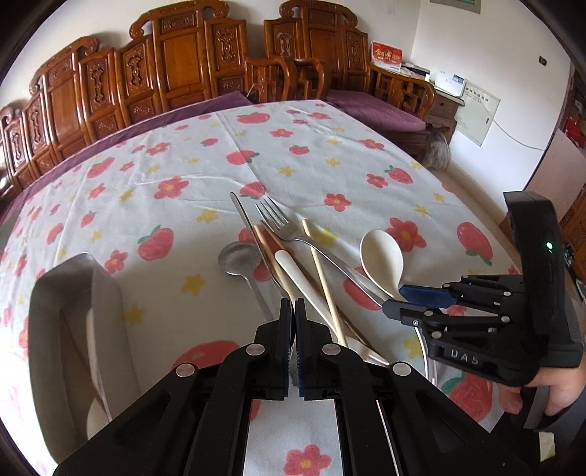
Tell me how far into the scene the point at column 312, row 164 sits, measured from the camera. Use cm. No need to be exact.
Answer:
34 cm
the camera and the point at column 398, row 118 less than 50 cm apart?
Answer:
No
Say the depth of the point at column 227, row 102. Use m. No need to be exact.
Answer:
0.84 m
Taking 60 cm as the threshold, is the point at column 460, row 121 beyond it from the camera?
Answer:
Yes
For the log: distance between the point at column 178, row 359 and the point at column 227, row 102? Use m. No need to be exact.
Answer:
1.05 m
